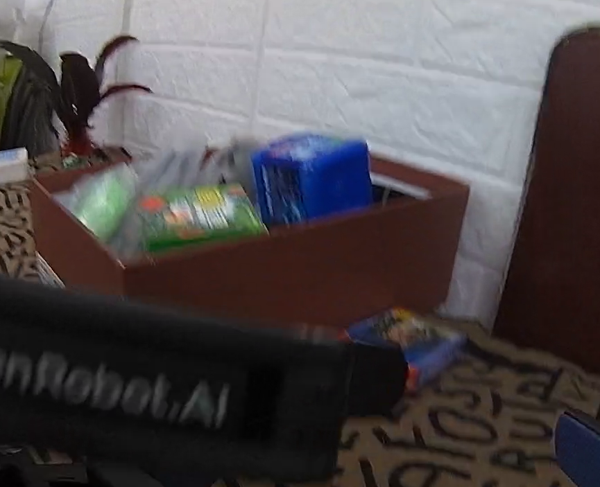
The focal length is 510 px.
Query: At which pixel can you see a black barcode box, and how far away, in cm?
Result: This image doesn't seem to have a black barcode box in it.
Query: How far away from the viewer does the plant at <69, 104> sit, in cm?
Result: Approx. 68.8cm
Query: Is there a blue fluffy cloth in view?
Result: No
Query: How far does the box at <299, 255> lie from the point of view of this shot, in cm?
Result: Approx. 28.1cm
